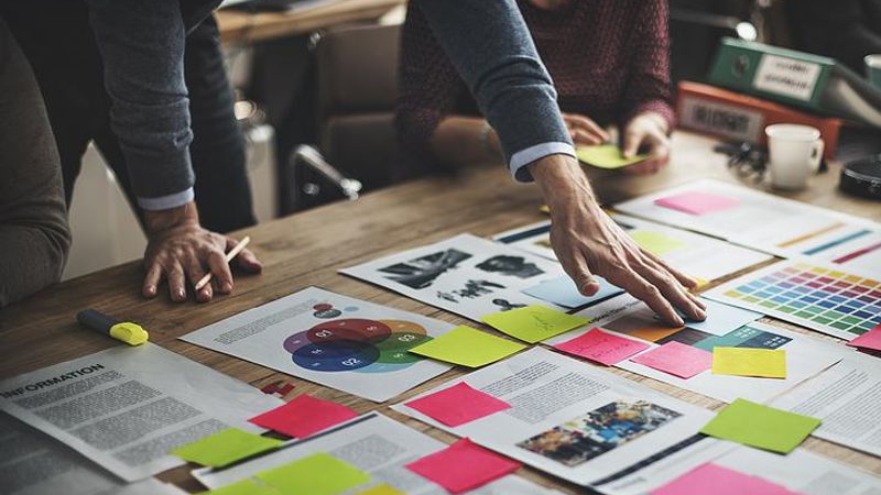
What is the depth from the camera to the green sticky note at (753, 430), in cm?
124.8
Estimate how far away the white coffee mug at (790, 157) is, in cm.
208.2
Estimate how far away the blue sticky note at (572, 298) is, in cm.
163.4
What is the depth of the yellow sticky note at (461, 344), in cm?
143.6
